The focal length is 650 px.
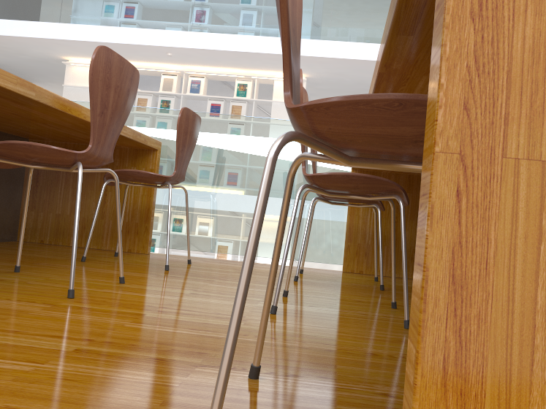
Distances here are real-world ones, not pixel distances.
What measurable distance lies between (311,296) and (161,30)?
6868 mm

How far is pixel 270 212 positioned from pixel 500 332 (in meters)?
3.20

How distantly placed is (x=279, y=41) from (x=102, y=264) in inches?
240

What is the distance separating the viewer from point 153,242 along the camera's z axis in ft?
11.7

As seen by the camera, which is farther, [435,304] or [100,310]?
[100,310]

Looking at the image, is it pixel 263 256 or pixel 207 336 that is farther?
pixel 263 256

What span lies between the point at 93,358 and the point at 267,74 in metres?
8.68

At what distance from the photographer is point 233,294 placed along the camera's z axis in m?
2.11

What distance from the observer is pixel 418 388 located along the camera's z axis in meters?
0.37

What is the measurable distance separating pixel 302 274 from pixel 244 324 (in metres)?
1.53

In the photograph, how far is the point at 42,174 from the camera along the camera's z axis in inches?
138

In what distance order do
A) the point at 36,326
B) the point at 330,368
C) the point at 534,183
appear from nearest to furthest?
the point at 534,183 → the point at 330,368 → the point at 36,326

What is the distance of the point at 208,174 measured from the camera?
357 centimetres

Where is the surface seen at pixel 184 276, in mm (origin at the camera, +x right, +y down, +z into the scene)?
(-342, 278, 2523)

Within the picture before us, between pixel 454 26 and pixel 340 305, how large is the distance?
1.77m

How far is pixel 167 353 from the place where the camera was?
3.89 feet

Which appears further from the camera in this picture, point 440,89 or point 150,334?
point 150,334

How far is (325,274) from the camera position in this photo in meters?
3.21

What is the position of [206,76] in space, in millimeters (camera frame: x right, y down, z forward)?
(-997, -1924, 9651)

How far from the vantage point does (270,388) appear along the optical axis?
3.33ft

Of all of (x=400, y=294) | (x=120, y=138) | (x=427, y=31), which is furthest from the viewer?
(x=120, y=138)

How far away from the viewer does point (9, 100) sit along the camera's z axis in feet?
6.84

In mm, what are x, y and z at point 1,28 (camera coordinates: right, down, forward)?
(-3644, -2372, 8622)
